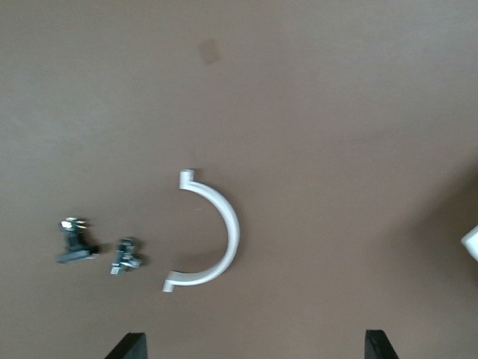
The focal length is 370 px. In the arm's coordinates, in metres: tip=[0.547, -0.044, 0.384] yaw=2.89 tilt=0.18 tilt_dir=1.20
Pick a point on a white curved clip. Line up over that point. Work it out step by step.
White curved clip: pixel (177, 279)
Where the gripper would land: (279, 172)
Error right in the picture ≈ -0.161 m
Error up in the picture ≈ -0.163 m
Picture right, in the arm's axes = (cos(yaw), sin(yaw)) = (cos(2.89), sin(2.89)) = (-0.969, 0.249)
Picture up, in the arm's axes = (-sin(yaw), cos(yaw)) = (-0.249, -0.969)
Move = error right * picture right + error up * picture up = -0.161 * (-0.969, 0.249) + (-0.163) * (-0.249, -0.969) = (0.197, 0.118) m
Target = tip + move = (0.547, -0.044) + (0.197, 0.118) = (0.744, 0.074) m
Distance to move = sqrt(0.197^2 + 0.118^2) = 0.230 m
Lined up before the move (within 0.02 m)? 0.230 >= 0.02, so no
